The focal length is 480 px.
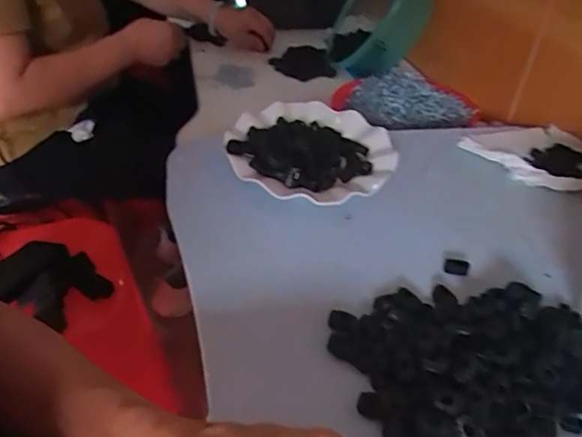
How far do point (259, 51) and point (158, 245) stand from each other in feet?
2.009

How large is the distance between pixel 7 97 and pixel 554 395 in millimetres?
777

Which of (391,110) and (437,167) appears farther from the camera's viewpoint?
(391,110)

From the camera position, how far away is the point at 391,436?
0.309 m

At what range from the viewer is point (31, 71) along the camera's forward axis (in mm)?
725

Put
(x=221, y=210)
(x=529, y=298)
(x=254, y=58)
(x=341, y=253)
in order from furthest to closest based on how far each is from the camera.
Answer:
1. (x=254, y=58)
2. (x=221, y=210)
3. (x=341, y=253)
4. (x=529, y=298)

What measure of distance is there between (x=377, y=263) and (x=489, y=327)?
15.7 centimetres

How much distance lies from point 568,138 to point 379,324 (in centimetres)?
37.4

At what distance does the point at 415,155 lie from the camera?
58.7 cm

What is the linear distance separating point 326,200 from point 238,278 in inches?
7.90

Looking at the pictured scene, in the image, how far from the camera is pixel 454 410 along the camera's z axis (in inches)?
12.27

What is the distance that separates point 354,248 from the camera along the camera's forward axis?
50.3 centimetres

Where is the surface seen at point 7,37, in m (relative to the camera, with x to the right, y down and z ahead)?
(-0.404, -0.259, 0.691)

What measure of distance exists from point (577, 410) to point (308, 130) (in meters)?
0.369

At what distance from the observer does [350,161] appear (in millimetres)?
534

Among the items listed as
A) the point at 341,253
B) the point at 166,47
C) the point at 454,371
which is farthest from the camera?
the point at 166,47

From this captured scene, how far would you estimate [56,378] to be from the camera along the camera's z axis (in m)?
0.290

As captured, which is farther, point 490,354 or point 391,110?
point 391,110

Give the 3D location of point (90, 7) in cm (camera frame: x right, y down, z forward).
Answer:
(-38.5, -40.5, 92.7)

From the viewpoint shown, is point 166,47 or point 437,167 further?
point 166,47

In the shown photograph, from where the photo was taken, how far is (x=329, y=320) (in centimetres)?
37.6

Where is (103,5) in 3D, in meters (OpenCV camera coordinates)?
(-0.387, -0.439, 0.999)

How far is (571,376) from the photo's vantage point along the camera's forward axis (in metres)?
0.339
